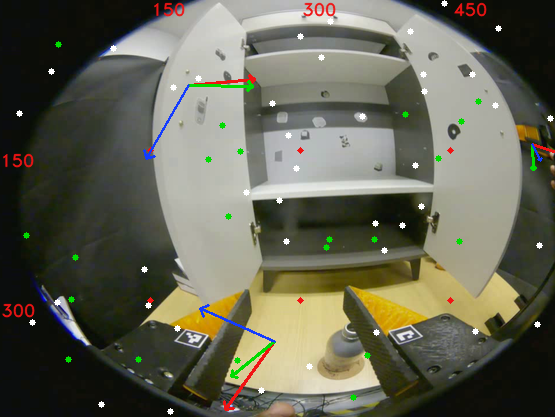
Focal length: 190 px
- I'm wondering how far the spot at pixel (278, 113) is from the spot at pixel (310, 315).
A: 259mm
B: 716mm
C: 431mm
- B
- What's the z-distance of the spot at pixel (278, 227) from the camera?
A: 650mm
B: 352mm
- A
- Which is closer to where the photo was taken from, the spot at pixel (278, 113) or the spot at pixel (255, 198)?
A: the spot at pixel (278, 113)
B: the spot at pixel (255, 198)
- B
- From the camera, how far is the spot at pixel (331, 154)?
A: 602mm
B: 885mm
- A
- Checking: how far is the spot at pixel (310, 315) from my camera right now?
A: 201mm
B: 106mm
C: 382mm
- C
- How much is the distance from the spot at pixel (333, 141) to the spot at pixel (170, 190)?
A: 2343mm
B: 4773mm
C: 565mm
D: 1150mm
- C
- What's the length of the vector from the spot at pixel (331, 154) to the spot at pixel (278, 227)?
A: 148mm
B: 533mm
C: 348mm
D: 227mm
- C
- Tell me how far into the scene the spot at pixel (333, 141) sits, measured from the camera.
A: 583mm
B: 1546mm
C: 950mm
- A
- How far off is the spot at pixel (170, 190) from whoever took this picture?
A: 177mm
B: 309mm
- A
